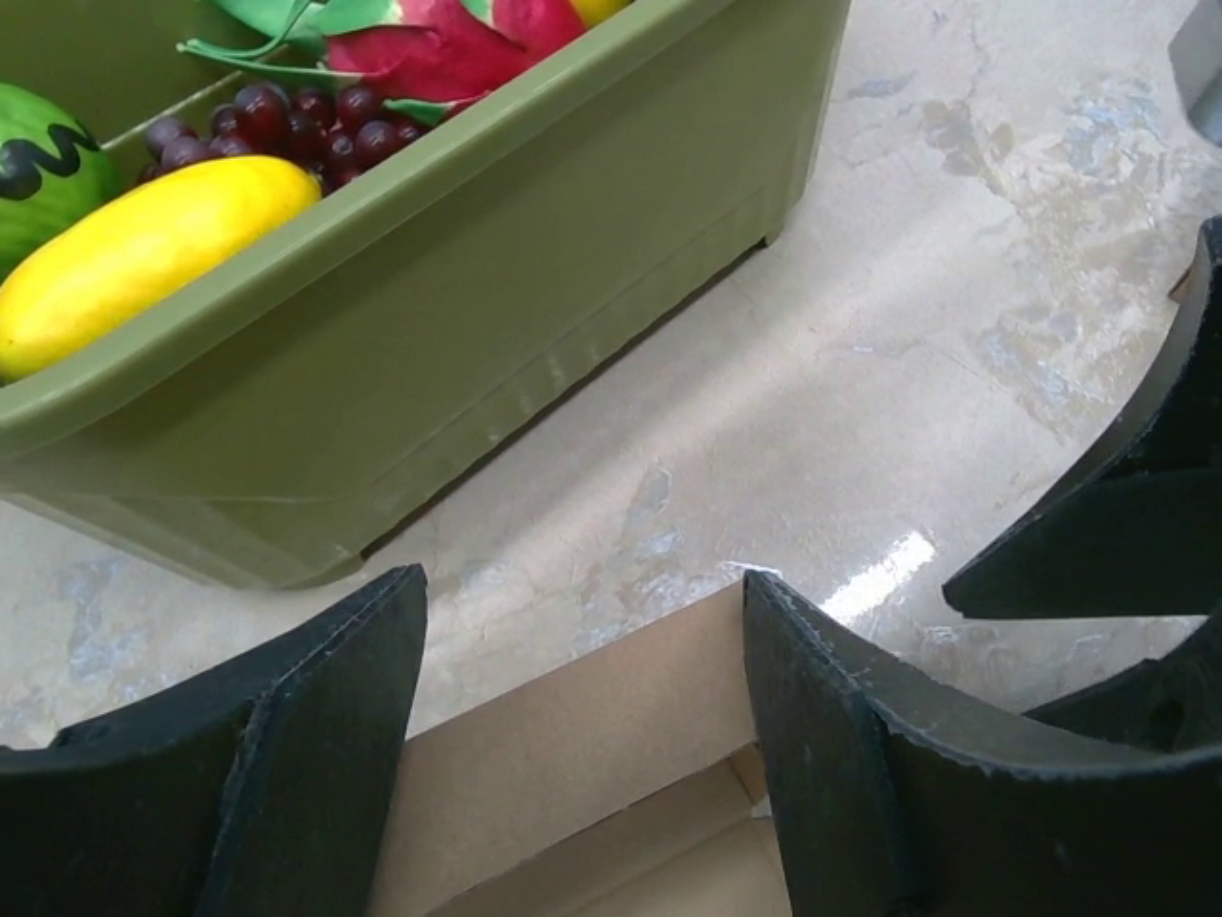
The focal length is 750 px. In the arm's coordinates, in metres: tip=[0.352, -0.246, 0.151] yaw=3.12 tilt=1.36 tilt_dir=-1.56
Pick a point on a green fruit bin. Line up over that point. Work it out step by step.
Green fruit bin: pixel (260, 425)
Going straight down, the gripper lands at: (649, 719)
Offset right in the image ≈ -0.092 m
Offset up in the image ≈ 0.055 m
Image right, in the arm's axes = (cos(yaw), sin(yaw)) = (cos(3.12), sin(3.12)) = (-1.000, 0.022)
Image up, in the arm's axes = (-sin(yaw), cos(yaw)) = (-0.022, -1.000)
Move = offset right * image right + offset up * image up = -0.092 * (-1.000, 0.022) + 0.055 * (-0.022, -1.000) = (0.091, -0.057) m
New position = tip + move = (0.352, -0.246) + (0.091, -0.057) = (0.443, -0.303) m
Length of the move = sqrt(0.091^2 + (-0.057)^2) = 0.107 m
Already lined up (within 0.02 m)? 0.107 >= 0.02, so no
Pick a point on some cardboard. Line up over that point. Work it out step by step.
Cardboard: pixel (600, 791)
Going straight down, the gripper lands at: (649, 719)
Offset right in the image ≈ 0.004 m
Offset up in the image ≈ -0.038 m
Image right, in the arm's axes = (cos(yaw), sin(yaw)) = (cos(3.12), sin(3.12)) = (-1.000, 0.022)
Image up, in the arm's axes = (-sin(yaw), cos(yaw)) = (-0.022, -1.000)
Move = offset right * image right + offset up * image up = 0.004 * (-1.000, 0.022) + (-0.038) * (-0.022, -1.000) = (-0.003, 0.038) m
New position = tip + move = (0.352, -0.246) + (-0.003, 0.038) = (0.349, -0.208) m
Length of the move = sqrt((-0.003)^2 + 0.038^2) = 0.038 m
Already lined up (within 0.02 m)? 0.038 >= 0.02, so no
